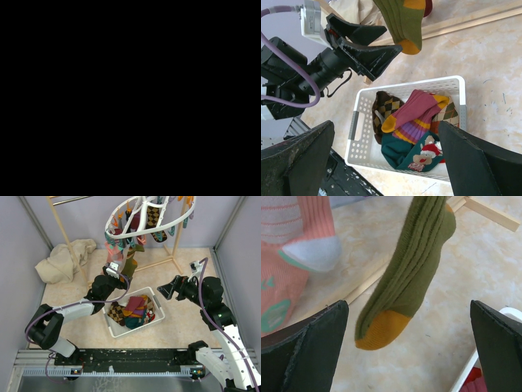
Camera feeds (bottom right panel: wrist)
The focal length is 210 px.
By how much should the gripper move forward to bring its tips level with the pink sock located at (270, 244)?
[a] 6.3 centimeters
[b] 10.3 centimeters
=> a
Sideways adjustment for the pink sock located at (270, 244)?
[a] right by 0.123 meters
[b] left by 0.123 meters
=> b
